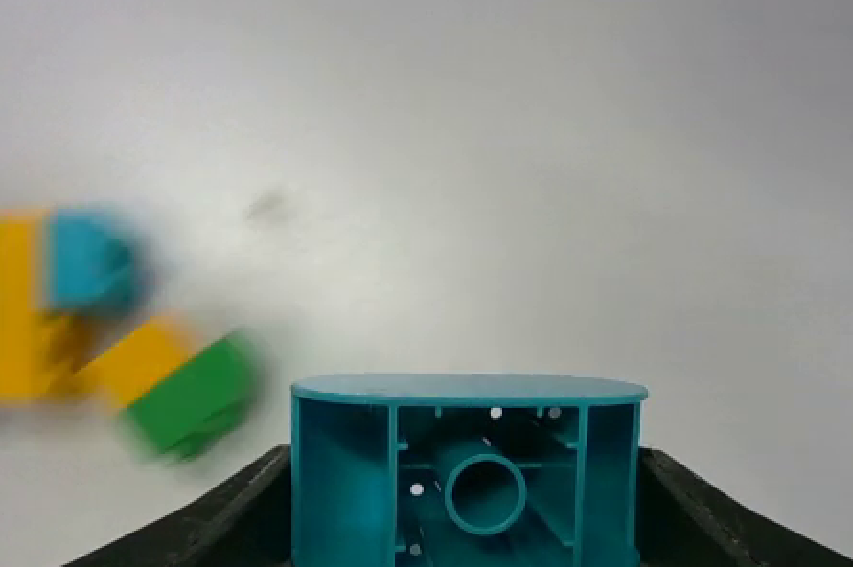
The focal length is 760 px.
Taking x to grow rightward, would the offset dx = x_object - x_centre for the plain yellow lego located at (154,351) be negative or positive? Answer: Negative.
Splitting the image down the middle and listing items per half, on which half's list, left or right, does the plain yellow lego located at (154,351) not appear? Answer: Right.
